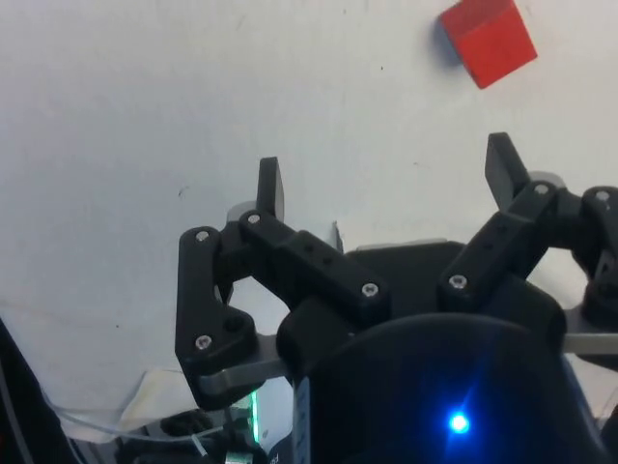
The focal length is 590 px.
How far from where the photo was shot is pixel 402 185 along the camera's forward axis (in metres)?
0.58

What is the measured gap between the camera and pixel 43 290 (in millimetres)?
628

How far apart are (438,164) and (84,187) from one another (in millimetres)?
333

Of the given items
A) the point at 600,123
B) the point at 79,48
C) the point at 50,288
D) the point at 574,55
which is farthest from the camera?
the point at 50,288

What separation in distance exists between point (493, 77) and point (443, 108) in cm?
6.7

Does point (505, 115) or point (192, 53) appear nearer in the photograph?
point (192, 53)

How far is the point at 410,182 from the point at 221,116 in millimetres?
194

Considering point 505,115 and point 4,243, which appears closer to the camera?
point 505,115

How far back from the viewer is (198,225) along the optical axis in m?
0.59

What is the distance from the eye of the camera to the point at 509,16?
426 millimetres

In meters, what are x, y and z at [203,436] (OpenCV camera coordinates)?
(-0.151, 0.272, 0.827)

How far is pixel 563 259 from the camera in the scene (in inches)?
25.89

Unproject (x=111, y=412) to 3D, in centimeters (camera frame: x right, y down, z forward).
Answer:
(-26.4, 22.5, 78.3)

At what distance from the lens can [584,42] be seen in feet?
1.62

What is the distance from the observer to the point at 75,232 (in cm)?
58.1

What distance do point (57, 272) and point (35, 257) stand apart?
0.03 m

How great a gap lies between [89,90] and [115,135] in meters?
0.04

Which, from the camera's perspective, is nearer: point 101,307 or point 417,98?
point 417,98

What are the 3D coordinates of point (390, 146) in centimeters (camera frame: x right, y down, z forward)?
(7.4, -8.9, 54.5)

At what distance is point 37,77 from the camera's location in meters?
0.47

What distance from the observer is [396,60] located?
1.609 ft

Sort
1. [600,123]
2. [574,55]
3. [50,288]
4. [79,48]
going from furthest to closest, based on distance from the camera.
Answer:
[50,288]
[600,123]
[574,55]
[79,48]

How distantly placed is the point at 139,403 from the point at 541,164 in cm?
56.9
